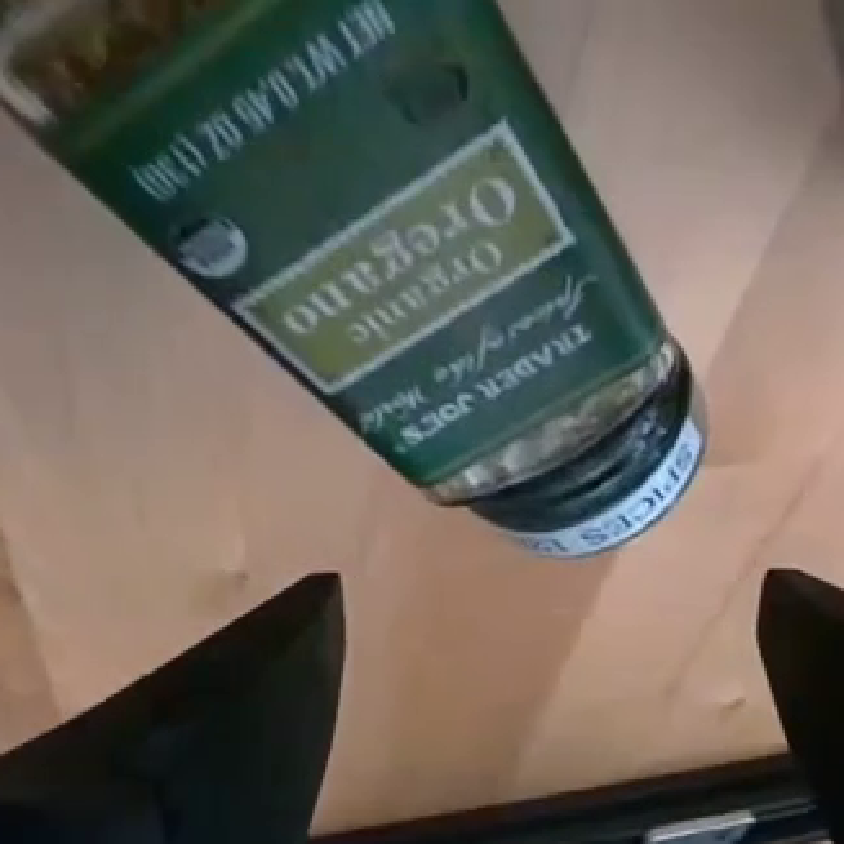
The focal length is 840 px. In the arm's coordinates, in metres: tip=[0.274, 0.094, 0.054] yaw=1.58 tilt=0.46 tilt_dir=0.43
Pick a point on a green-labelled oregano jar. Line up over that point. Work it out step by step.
Green-labelled oregano jar: at (401, 246)
Spot straight below the gripper: (514, 494)
Gap right in the picture ≈ -0.015 m
Gap up in the picture ≈ 0.043 m
Picture right, in the arm's axes = (cos(yaw), sin(yaw)) = (cos(1.58), sin(1.58)) = (-0.009, 1.000)
Picture up, in the arm's axes = (-sin(yaw), cos(yaw)) = (-1.000, -0.009)
Move = gap right × picture right + gap up × picture up = -0.015 × (-0.009, 1.000) + 0.043 × (-1.000, -0.009) = (-0.043, -0.015) m
New position = tip + move = (0.274, 0.094) + (-0.043, -0.015) = (0.231, 0.079) m
Length of the move = √((-0.043)² + (-0.015)²) = 0.046 m
Lined up already (within 0.02 m)? 0.046 ≥ 0.02, so no
